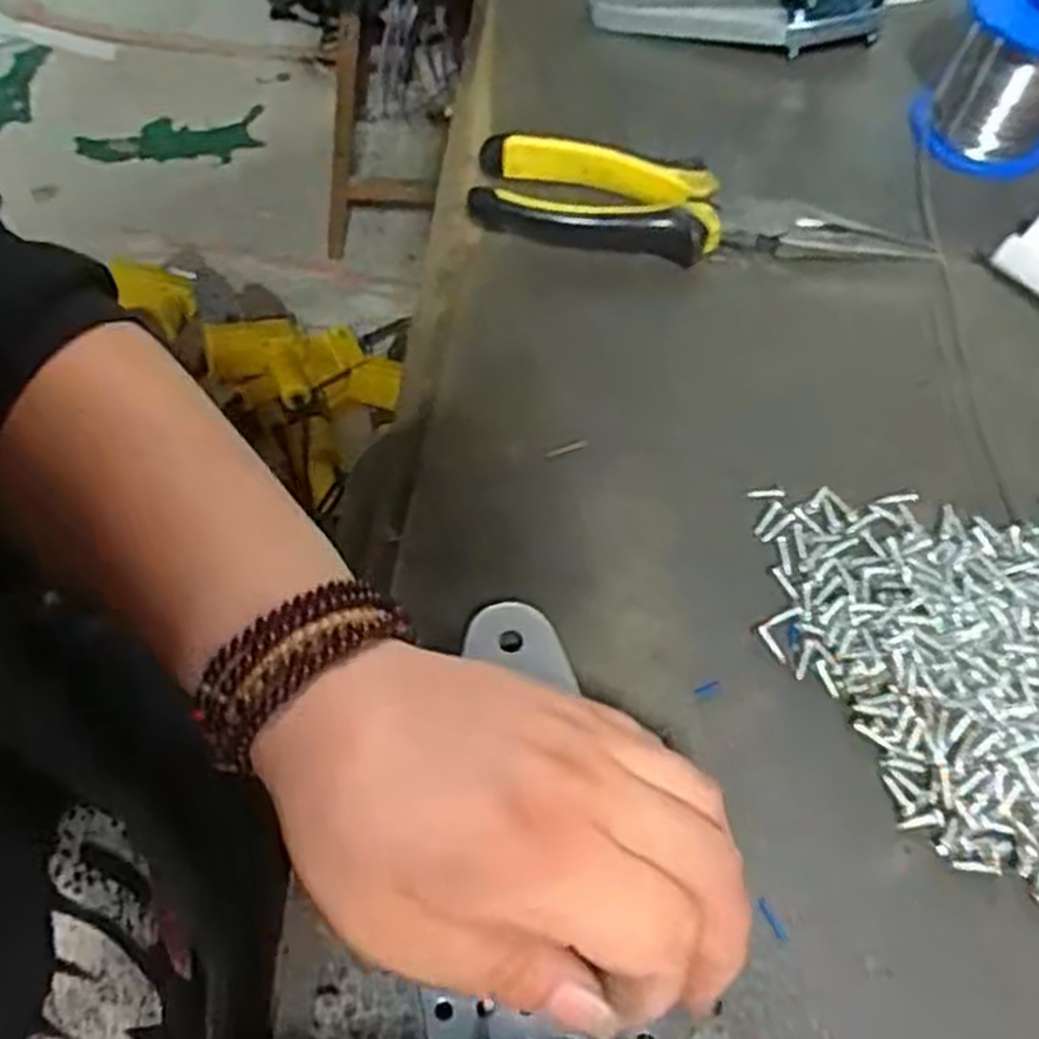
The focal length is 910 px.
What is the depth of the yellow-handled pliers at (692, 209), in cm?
38.6
